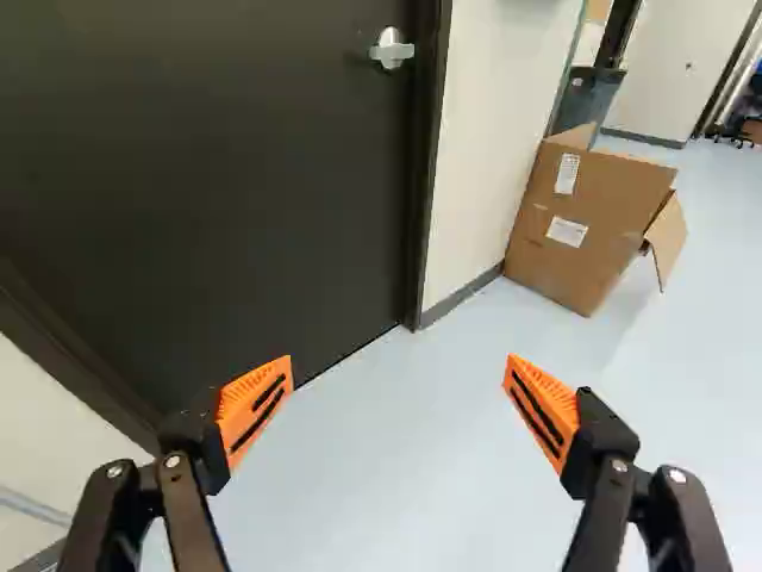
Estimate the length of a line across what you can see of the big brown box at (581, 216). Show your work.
True span ~ 71.5 cm
Opposite edges: (526, 191), (675, 258)
Span in the image = sqrt((675 - 526)**2 + (258 - 191)**2) = 163 px
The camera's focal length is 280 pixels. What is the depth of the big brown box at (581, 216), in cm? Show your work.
Distance from the camera = focal length * true span / span in the image = 280 * 71.5 / 163 = 122.8 cm
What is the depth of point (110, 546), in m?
0.079
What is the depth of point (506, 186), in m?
1.211
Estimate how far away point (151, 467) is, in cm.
10.4
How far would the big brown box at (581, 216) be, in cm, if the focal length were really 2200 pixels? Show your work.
Distance from the camera = focal length * true span / span in the image = 2200 * 71.5 / 163 = 965.0 cm
